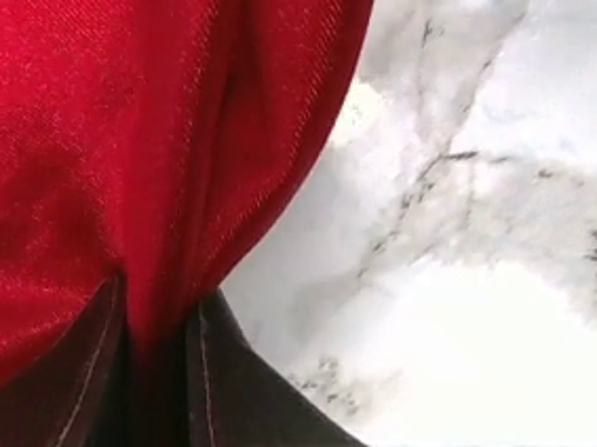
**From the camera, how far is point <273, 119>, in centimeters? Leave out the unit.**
12.1

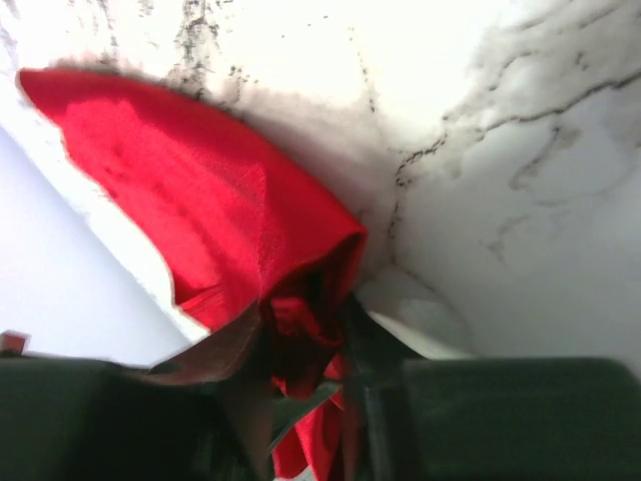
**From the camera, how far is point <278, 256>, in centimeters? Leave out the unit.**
11.4

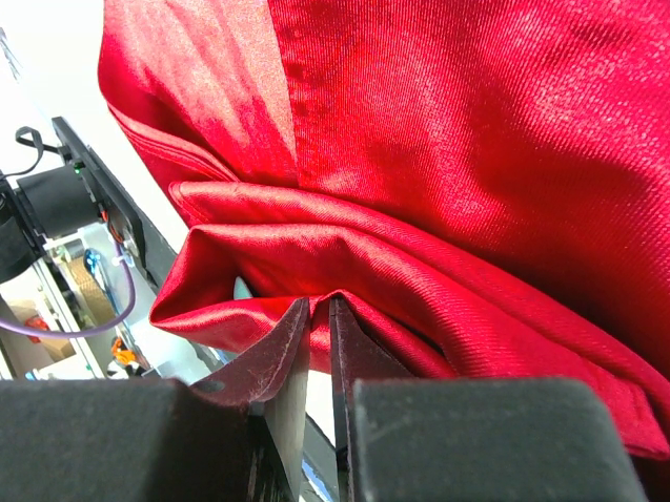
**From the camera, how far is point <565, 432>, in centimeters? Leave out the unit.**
3.1

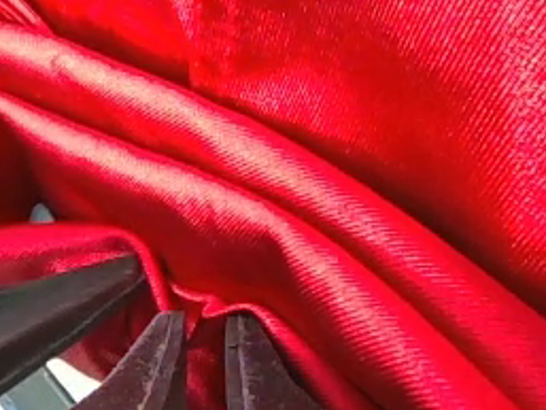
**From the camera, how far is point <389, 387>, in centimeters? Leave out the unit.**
11.7

